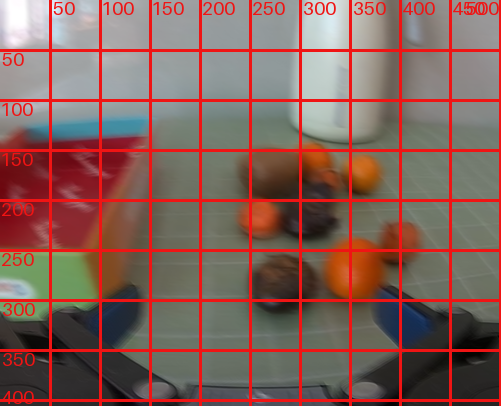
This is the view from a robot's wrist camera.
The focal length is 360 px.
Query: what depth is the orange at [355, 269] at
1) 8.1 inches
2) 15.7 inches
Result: 1) 8.1 inches
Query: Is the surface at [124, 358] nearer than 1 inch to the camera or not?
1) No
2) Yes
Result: 1) No
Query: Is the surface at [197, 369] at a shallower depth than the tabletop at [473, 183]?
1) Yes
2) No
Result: 1) Yes
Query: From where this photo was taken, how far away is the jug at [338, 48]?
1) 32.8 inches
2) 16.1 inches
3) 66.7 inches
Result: 2) 16.1 inches
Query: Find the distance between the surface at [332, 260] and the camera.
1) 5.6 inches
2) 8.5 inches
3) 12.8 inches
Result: 2) 8.5 inches
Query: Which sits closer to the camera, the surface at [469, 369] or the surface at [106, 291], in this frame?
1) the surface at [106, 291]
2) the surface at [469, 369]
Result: 2) the surface at [469, 369]
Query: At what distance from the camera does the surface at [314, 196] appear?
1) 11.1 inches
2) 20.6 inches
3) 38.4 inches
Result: 1) 11.1 inches
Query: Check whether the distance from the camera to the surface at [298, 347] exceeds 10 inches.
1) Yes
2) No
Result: 2) No
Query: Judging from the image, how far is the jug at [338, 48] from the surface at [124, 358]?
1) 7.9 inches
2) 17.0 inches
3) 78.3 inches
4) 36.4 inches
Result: 2) 17.0 inches
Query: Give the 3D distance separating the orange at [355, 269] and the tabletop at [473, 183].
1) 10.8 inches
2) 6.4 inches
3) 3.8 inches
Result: 1) 10.8 inches
